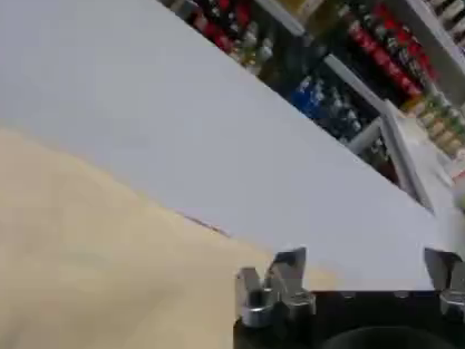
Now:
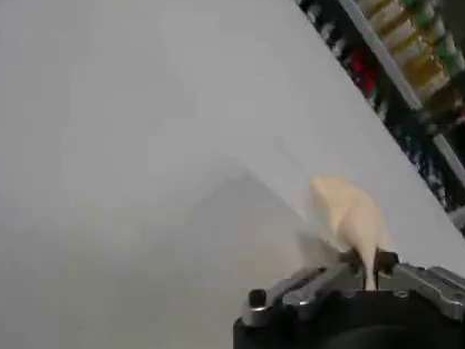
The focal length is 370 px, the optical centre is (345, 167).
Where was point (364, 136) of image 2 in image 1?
[171, 56]
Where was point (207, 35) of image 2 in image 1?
out of view
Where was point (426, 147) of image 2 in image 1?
[324, 75]
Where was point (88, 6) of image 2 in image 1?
out of view
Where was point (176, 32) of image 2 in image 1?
out of view
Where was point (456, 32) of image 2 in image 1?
out of view
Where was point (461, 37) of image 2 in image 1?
out of view
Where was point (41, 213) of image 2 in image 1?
out of view
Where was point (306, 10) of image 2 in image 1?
out of view
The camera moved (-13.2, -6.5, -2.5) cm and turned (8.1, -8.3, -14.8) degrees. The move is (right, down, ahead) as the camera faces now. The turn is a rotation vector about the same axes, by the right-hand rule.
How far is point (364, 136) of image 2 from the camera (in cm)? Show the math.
In image 1: (171, 56)
Lens distortion: small
With the camera's turn undone = (171, 56) rotated by (-8.1, 8.3, 14.8) degrees = (261, 84)
Disparity in x = 261 - 364 = -103 px
Pixels from centre = 261 - 345 = -84 px
Depth = (focal length * move right - pixels from centre * move ahead) / disparity = (370 * (-13.2) - (-84) * (-2.5)) / (-103) = (-4884 - 210) / (-103) = -5094 / (-103) = 49.5 cm
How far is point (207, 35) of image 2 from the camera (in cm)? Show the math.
In image 1: out of view, so can't triangulate
Estimated depth ~ 29.3 cm
